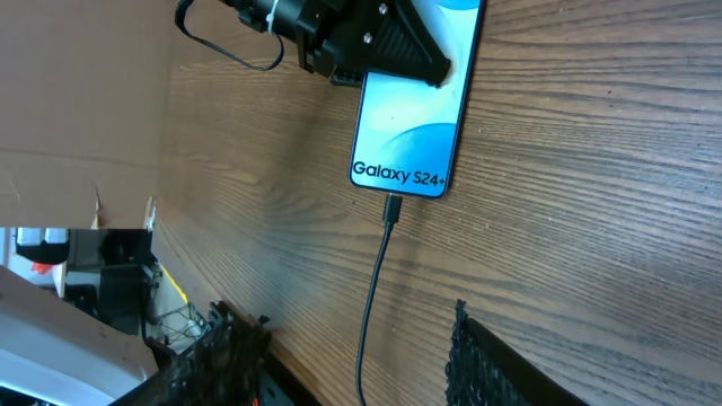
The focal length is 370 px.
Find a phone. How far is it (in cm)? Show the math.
Location: (410, 125)
Opposite edges: (365, 83), (463, 101)
Span in the image = √((463 − 365)² + (101 − 83)²) = 100 px
True span ≈ 7.9 cm
Depth = focal length × true span ÷ span in the image = 370 × 7.9 ÷ 100 = 29.2 cm
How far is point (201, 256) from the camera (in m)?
0.632
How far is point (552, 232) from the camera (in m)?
0.229
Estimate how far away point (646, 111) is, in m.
0.197
